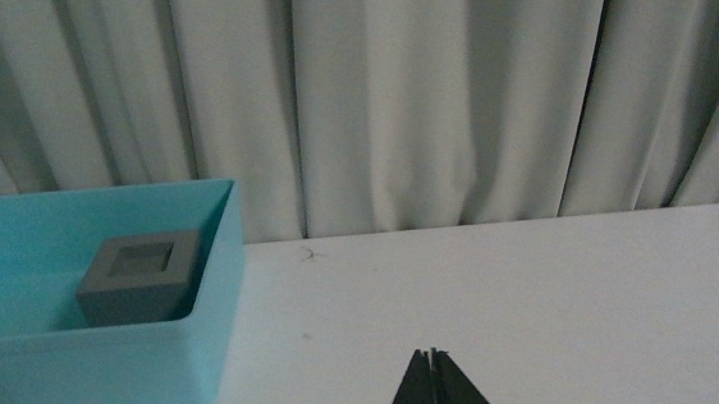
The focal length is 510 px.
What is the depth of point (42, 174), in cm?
56.8
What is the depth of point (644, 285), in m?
0.55
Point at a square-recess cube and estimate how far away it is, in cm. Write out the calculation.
Location: (141, 276)
Edges: (81, 284), (193, 273)
Apparent span = √((193 - 81)² + (284 - 273)²) = 113 px
True span ≈ 9.4 cm
Distance from the camera = focal length × true span / apparent span = 510 × 9.4 / 113 = 42.4 cm
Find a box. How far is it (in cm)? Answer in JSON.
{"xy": [158, 357], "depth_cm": 37.6}
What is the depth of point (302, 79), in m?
0.52
